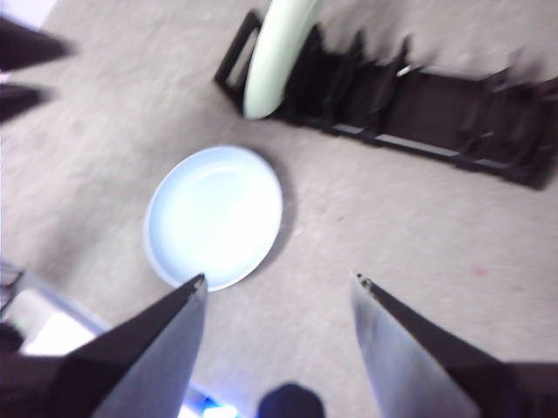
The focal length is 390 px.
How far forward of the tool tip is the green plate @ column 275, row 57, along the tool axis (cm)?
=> Close to 31.4 cm.
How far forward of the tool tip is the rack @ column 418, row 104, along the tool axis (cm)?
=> Close to 38.2 cm.
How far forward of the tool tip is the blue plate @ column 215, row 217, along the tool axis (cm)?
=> Close to 38.2 cm.
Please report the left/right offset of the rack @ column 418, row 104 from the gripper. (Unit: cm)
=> Roughly 16.4 cm to the right for the rack @ column 418, row 104.
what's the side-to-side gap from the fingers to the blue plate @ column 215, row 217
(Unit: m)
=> 0.095 m to the left, more or less.
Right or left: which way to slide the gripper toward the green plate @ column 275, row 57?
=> Left!
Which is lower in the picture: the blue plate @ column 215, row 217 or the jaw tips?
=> In the picture, the jaw tips appear lower than the blue plate @ column 215, row 217.
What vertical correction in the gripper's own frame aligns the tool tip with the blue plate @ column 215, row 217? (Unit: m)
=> The up/down move of the end effector in its own frame that lines it up with the blue plate @ column 215, row 217 is 0.134 m down.
